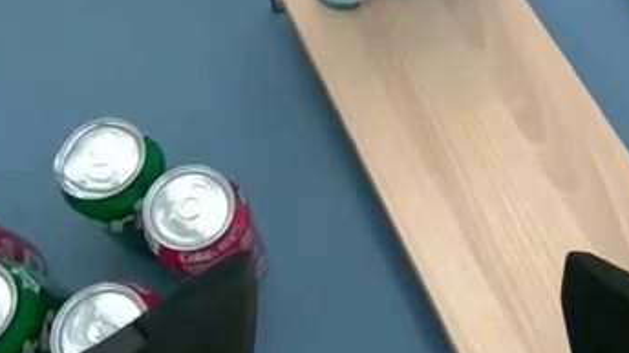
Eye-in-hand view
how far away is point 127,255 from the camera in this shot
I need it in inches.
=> Roughly 18.9 inches.
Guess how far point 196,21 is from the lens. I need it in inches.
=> Roughly 22.5 inches.
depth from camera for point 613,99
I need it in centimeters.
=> Roughly 52.0 centimeters.
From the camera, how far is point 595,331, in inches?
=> Roughly 3.5 inches.
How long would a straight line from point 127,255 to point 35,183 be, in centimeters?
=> Roughly 10.3 centimeters.
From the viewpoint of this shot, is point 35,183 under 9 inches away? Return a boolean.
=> False
